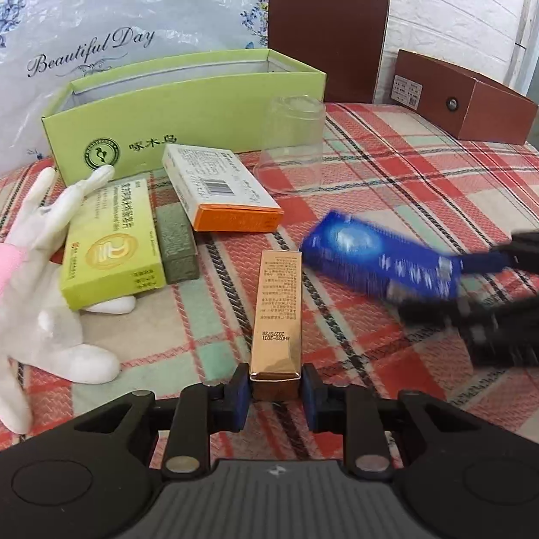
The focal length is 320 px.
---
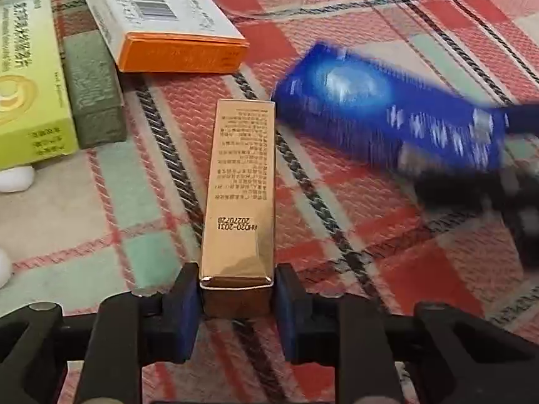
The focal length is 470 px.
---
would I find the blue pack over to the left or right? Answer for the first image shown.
Right

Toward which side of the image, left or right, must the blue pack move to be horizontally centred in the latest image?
Left

